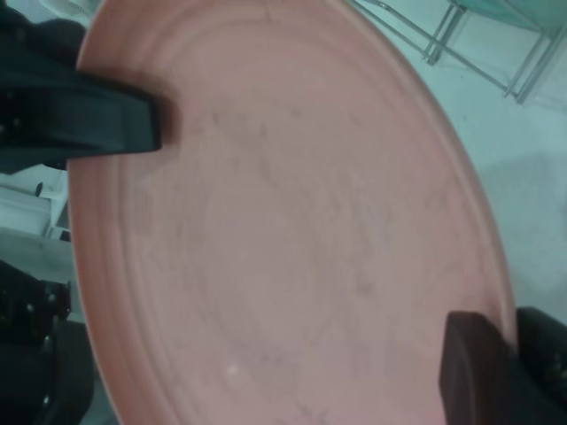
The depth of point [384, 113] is 14cm.
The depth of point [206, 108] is 19cm.
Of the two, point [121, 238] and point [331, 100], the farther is point [121, 238].
